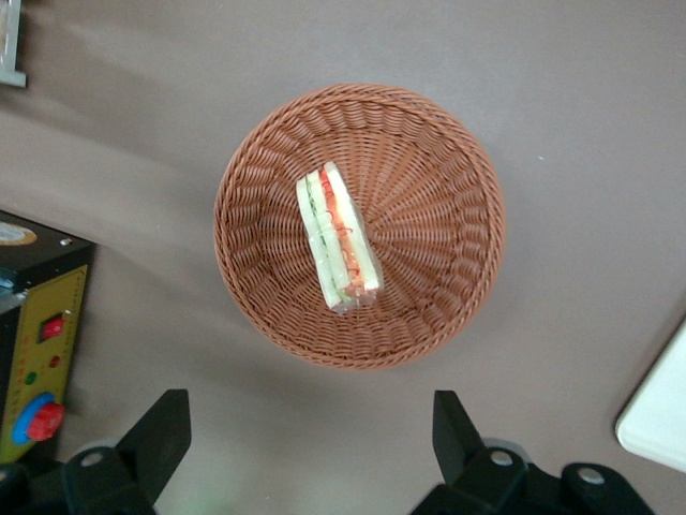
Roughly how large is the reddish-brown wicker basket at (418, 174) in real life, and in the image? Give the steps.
Physical size ~ 29.0 cm
Opposite edges: (214, 226), (503, 226)
Apparent size = 503 - 214 = 289 px
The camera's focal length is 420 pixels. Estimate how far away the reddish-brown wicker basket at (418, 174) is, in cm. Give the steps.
Distance from the camera = focal length * physical size / apparent size = 420 * 29.0 / 289 = 42.1 cm
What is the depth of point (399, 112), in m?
0.393
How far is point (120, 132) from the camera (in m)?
0.449
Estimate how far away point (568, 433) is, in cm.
53.1
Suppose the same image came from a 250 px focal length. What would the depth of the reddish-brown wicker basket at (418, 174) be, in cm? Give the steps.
Distance from the camera = focal length * physical size / apparent size = 250 * 29.0 / 289 = 25.1 cm
